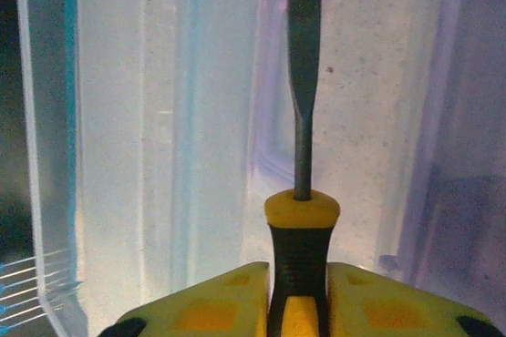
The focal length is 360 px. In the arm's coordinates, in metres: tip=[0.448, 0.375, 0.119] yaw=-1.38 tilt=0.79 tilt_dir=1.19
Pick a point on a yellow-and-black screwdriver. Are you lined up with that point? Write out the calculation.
Yellow-and-black screwdriver: pixel (301, 209)
Where the gripper would land if it went straight down: (436, 208)
Gap right in the image ≈ 0.009 m (as if seen from straight overhead; perspective puts the point's pixel left of the landing spot)
Gap up in the image ≈ 0.022 m
Image right, in the arm's axes = (cos(yaw), sin(yaw)) = (cos(-1.38), sin(-1.38)) = (0.190, -0.982)
Image up, in the arm's axes = (-sin(yaw), cos(yaw)) = (0.982, 0.190)
Move = gap right * image right + gap up * image up = 0.009 * (0.190, -0.982) + 0.022 * (0.982, 0.190) = (0.023, -0.005) m
Target = tip + move = (0.448, 0.375) + (0.023, -0.005) = (0.471, 0.370) m
Distance to move = sqrt(0.023^2 + (-0.005)^2) = 0.024 m
Lined up (within 0.02 m)? 0.024 >= 0.02, so no
